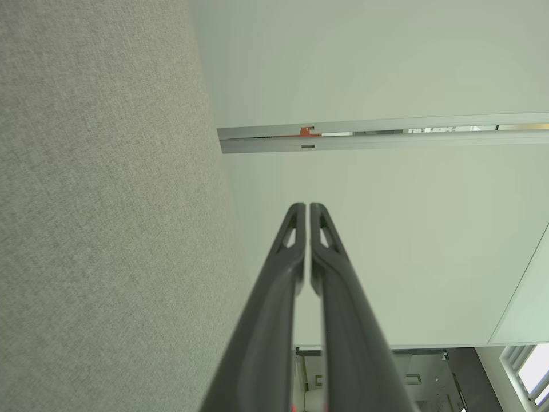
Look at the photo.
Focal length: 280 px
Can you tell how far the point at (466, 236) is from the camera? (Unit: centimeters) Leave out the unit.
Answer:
84.0
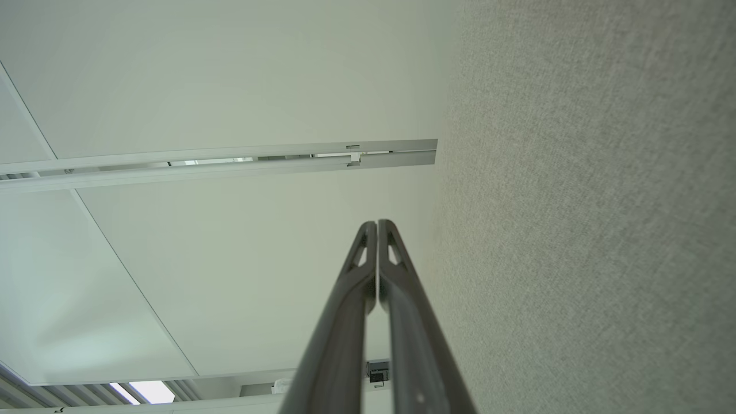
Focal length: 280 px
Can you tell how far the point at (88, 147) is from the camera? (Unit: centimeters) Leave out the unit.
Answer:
72.0
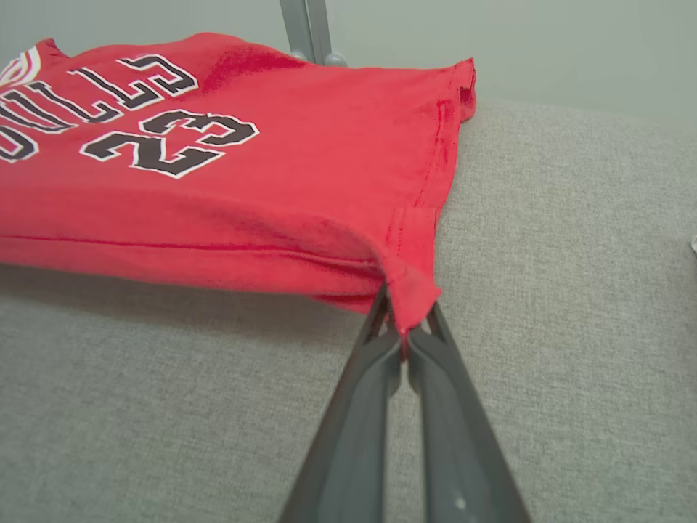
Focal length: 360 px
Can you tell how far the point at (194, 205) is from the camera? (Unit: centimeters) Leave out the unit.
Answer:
15.1
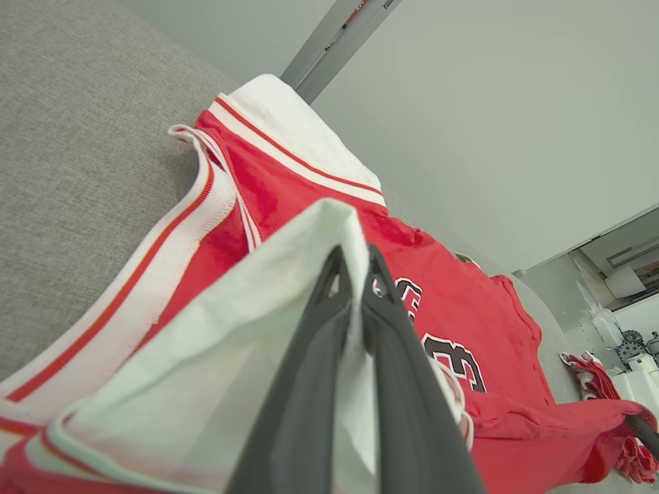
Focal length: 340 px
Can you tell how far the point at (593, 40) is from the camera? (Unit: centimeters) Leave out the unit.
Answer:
55.4
